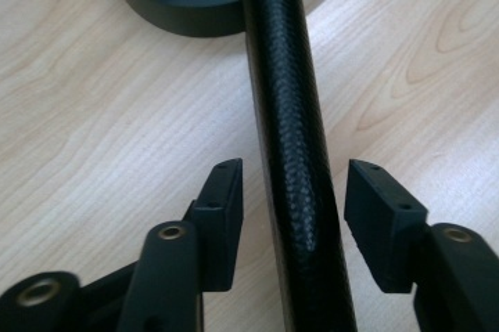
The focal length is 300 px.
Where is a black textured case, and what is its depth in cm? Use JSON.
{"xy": [313, 278], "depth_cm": 8.6}
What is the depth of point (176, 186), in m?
0.19
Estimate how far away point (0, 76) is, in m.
0.20
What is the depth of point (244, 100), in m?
0.20
